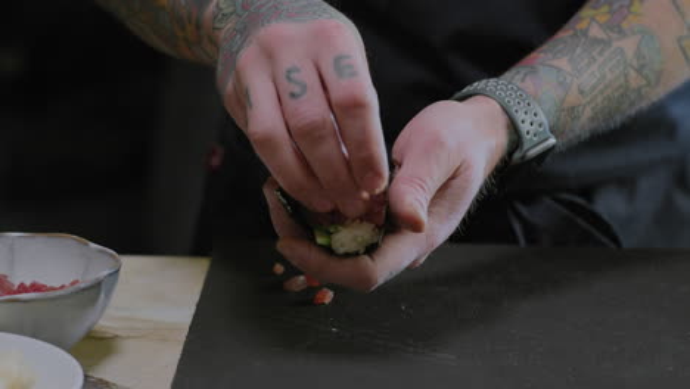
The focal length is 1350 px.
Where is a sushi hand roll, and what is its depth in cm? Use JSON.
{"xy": [339, 226], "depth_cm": 89.0}
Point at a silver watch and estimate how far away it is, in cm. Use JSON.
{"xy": [518, 115], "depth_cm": 98.4}
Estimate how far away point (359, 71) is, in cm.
81.7
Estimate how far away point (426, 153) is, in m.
0.875
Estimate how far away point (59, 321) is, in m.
0.808
